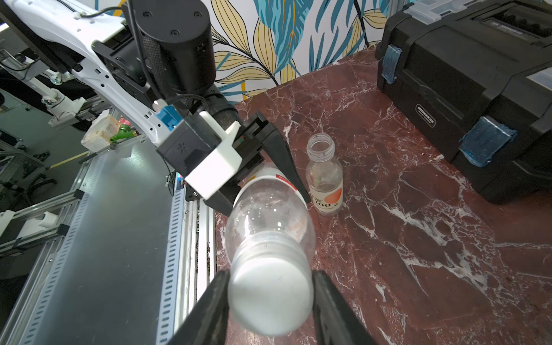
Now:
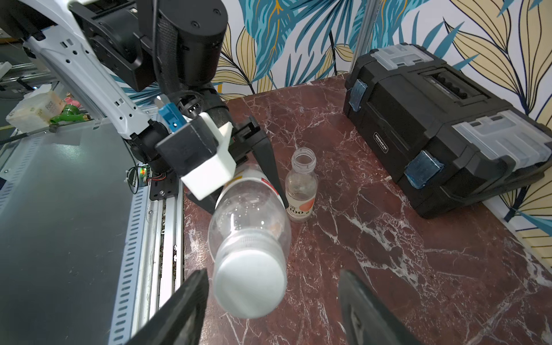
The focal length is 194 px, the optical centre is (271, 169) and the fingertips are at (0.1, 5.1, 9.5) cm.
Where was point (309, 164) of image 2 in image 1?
[326, 150]
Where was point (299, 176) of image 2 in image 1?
[319, 166]
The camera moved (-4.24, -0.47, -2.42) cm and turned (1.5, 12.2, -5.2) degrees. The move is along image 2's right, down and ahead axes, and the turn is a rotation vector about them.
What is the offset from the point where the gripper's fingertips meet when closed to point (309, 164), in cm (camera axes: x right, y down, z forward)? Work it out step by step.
In image 1: (326, 150)
Lens distortion: small
Without the rotation = (326, 150) rotated by (-1.5, -12.2, 5.2) degrees = (284, 159)
Disparity in x = 284 − 309 = -25 px
Pixels from centre = 284 − 271 = 13 px
Depth = (focal length × move right − pixels from centre × move ahead) ÷ disparity = (194 × (-4.24) − 13 × (-2.42)) ÷ (-25) = (-822.56 − (-31.46)) ÷ (-25) = -791.1 ÷ (-25) = 31.6 cm
Right of the camera = (x − centre x) × depth ÷ focal length = (309 − 271) × 31.6 ÷ 194 = 6.2 cm
Down from the camera = (y − centre y) × depth ÷ focal length = (164 − 169) × 31.6 ÷ 194 = -0.8 cm
Offset = (right, down, depth) − fingertips = (6.2, -0.8, 31.6) − (0.1, 5.1, 9.5) = (6.1, -5.9, 22.1) cm
Is that point where the fingertips would close? no
